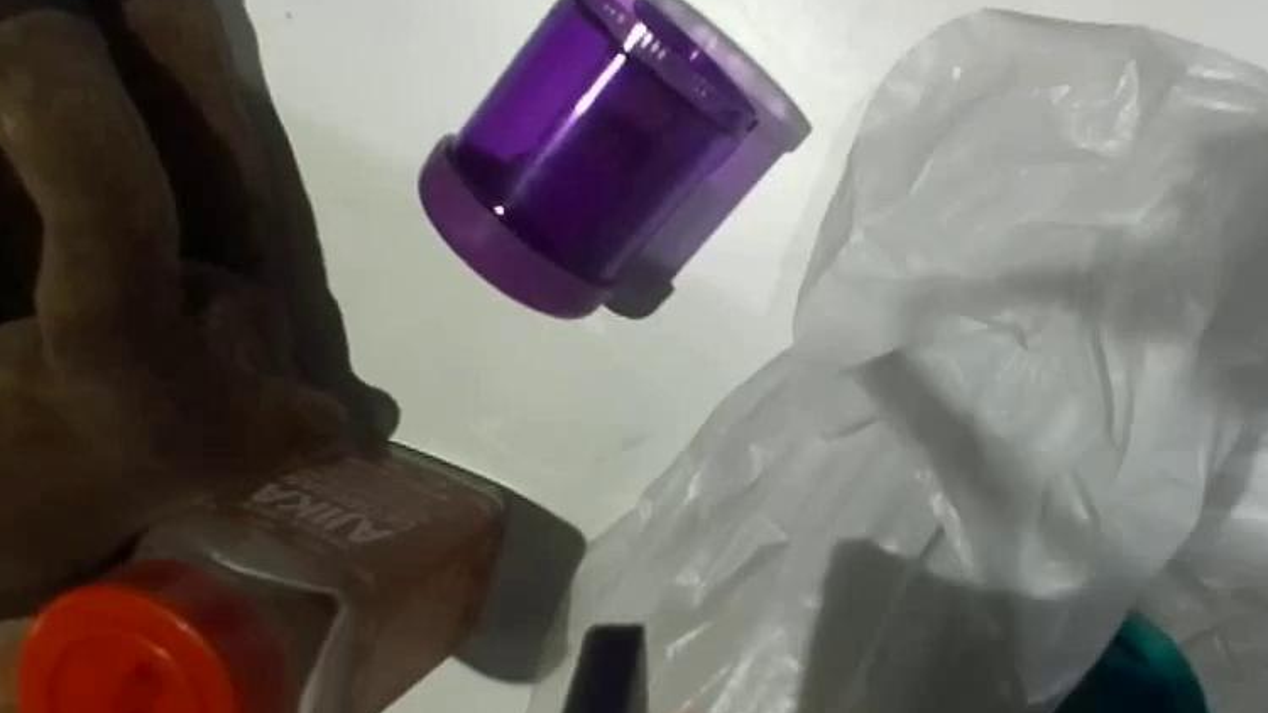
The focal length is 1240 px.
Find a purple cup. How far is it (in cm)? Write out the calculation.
Pixel: (612, 117)
Edges: (498, 80), (661, 224)
Apparent size = sqrt((661 - 498)^2 + (224 - 80)^2) = 217 px
Real size: about 4.1 cm
Distance from the camera = focal length * real size / apparent size = 1240 * 4.1 / 217 = 23.4 cm
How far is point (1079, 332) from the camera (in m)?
0.204
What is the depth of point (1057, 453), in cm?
19.9
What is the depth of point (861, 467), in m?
0.205
